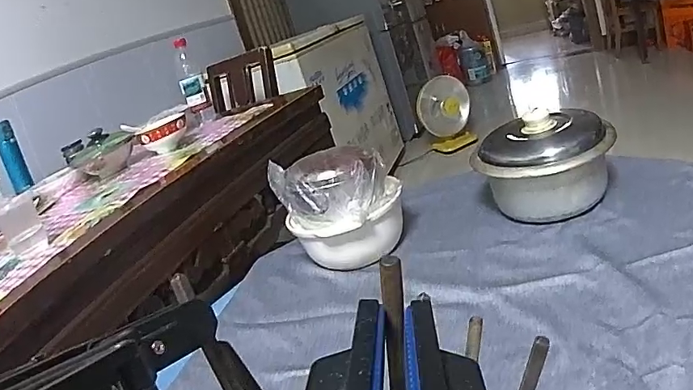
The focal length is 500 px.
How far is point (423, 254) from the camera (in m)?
0.71
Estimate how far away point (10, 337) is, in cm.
41.0
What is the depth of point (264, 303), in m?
0.70
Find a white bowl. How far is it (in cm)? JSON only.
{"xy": [336, 249], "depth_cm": 69.8}
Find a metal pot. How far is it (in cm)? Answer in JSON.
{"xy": [542, 162], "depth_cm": 63.8}
